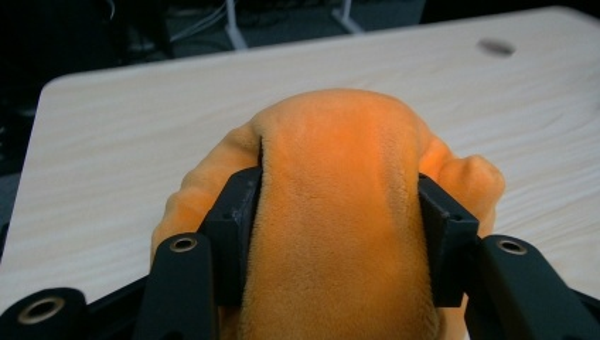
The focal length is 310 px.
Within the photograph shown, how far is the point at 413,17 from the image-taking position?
7.176 ft

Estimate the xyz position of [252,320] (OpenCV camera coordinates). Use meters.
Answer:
(-0.011, 0.036, 0.074)

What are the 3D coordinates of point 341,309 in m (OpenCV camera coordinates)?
(0.010, 0.034, 0.075)

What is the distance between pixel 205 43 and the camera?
178.3cm

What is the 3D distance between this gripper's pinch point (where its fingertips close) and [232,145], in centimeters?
4.1

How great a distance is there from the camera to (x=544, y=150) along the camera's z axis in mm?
289

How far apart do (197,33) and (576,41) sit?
6.101 ft

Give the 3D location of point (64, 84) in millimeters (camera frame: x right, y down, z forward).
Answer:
(-249, -91, 321)

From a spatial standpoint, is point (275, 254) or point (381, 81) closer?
point (275, 254)

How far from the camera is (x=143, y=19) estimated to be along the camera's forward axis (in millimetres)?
1346

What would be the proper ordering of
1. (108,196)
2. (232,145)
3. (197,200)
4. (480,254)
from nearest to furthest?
1. (480,254)
2. (197,200)
3. (232,145)
4. (108,196)

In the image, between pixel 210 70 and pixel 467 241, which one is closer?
pixel 467 241

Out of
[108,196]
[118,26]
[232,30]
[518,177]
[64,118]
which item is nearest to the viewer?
[108,196]

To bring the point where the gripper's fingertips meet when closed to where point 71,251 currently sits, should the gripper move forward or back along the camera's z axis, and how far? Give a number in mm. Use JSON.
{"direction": "forward", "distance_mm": 86}

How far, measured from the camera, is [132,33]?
143.1cm

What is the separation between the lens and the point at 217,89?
328mm

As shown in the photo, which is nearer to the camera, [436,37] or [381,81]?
[381,81]

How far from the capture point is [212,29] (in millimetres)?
1904

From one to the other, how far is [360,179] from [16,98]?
1498 mm

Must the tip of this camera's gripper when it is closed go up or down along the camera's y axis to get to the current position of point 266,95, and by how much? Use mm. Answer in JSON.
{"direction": "up", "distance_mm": 86}

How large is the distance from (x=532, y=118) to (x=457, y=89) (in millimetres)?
80

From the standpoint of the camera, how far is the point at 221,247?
70 millimetres

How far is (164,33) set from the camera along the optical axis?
4.416 ft

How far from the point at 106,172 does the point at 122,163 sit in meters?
0.013

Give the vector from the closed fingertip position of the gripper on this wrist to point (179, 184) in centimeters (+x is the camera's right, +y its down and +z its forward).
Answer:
(-10.4, 0.4, 12.7)

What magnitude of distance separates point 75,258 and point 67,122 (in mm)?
150

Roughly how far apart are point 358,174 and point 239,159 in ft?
0.152
